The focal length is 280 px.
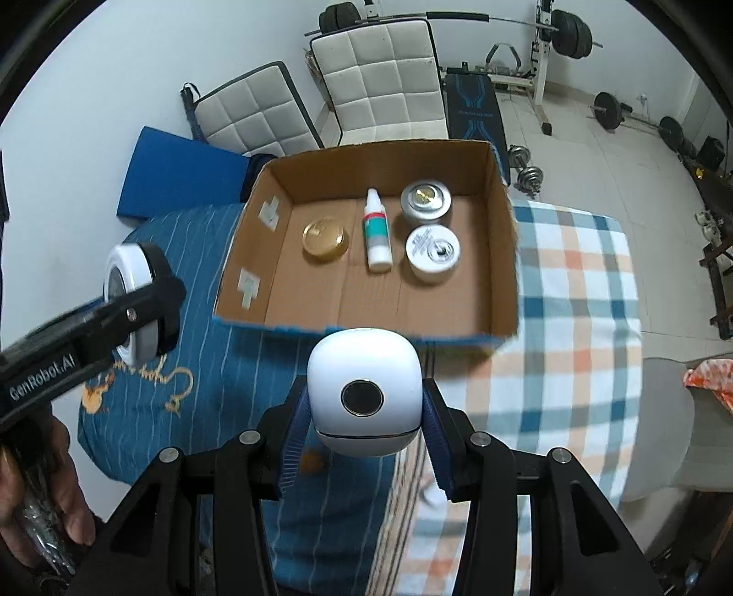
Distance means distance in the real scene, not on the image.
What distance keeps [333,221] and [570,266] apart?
357mm

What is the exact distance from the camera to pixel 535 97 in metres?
1.188

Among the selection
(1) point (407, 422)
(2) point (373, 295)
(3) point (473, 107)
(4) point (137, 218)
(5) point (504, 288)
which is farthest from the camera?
(3) point (473, 107)

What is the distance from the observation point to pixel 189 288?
0.486m

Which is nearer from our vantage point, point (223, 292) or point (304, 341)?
point (223, 292)

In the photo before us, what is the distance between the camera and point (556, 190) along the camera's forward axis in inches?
43.22

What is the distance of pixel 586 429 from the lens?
10.31 inches

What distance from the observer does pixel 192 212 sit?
0.546 metres

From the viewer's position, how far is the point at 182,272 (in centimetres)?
50.2

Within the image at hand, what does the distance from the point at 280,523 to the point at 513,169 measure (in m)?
1.595

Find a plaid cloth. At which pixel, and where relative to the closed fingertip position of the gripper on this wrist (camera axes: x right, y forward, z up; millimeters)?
[577,284], offset (300, 185, 74)

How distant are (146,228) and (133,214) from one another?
11.4 centimetres

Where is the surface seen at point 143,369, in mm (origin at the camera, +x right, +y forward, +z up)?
(-490, 475, -128)

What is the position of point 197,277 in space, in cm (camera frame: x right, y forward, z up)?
(-33.1, 48.8, 6.8)

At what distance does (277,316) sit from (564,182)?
5.029 ft

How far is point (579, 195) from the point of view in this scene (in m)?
1.060

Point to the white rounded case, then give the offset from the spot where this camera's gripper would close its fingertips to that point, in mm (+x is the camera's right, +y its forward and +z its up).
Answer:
(363,394), offset (-1, -26, 5)

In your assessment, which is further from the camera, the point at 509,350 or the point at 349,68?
the point at 349,68

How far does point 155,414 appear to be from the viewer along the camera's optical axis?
43.6cm
